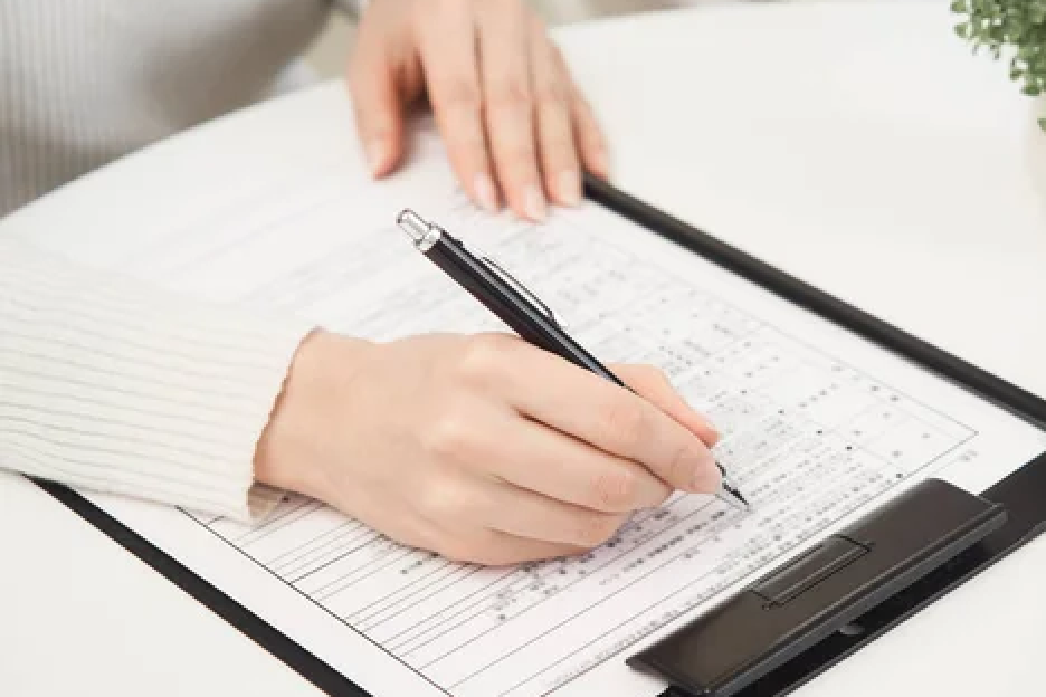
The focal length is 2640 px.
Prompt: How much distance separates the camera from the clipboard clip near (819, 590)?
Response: 29.9 inches

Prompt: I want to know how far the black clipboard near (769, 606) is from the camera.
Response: 29.7 inches

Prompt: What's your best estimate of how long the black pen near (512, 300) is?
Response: 5.1 inches

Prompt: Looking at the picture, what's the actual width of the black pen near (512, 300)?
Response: 0.4 inches

